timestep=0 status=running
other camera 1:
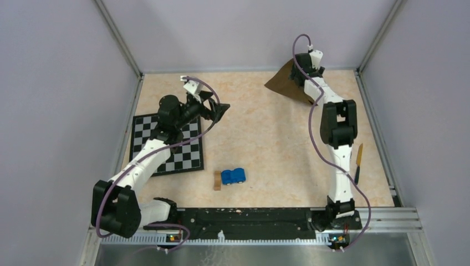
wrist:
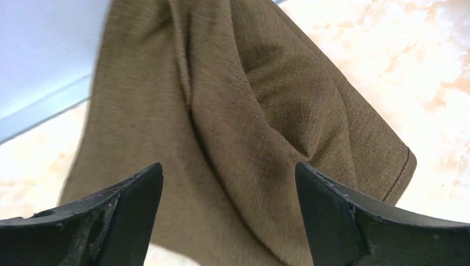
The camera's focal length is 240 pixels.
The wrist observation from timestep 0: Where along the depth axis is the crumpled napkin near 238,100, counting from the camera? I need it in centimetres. 16.4 cm.
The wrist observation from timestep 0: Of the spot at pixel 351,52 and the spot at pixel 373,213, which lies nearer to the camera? The spot at pixel 373,213.
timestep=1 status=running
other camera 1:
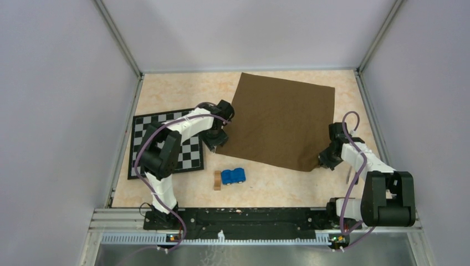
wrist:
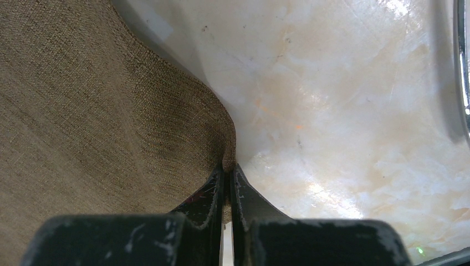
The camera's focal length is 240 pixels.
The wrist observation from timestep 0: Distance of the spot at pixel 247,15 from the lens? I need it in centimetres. 19.7 cm.
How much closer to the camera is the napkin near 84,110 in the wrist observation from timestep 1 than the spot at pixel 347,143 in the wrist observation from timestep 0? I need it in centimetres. 6.1 cm.
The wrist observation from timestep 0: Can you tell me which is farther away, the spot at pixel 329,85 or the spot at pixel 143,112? The spot at pixel 143,112.
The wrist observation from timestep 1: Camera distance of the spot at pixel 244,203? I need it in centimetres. 8.4 cm.
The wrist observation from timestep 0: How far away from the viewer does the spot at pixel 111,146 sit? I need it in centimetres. 23.2 cm.
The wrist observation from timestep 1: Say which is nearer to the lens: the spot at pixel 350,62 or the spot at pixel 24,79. The spot at pixel 350,62.
